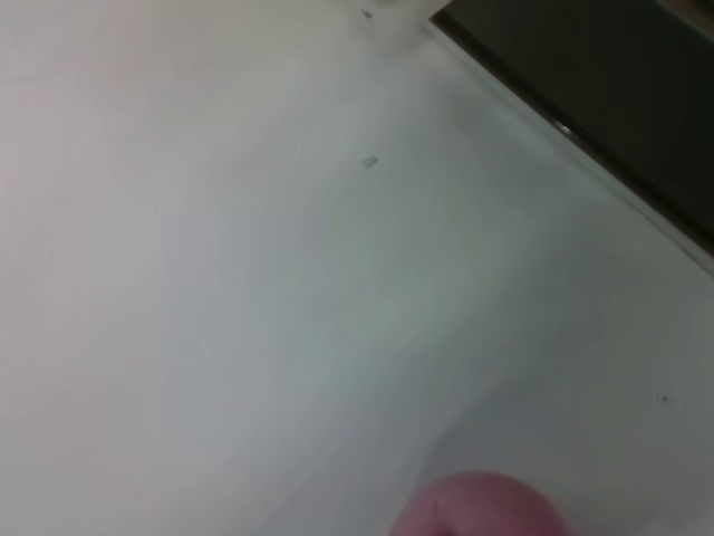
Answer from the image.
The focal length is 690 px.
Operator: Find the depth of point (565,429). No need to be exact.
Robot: about 22 centimetres
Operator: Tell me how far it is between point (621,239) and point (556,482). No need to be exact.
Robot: about 8 centimetres
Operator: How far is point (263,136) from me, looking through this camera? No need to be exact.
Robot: about 26 centimetres
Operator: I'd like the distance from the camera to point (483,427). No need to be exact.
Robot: about 23 centimetres
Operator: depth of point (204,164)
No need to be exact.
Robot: about 26 centimetres
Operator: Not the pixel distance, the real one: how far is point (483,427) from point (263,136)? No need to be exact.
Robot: about 13 centimetres
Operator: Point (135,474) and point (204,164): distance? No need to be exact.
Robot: about 11 centimetres
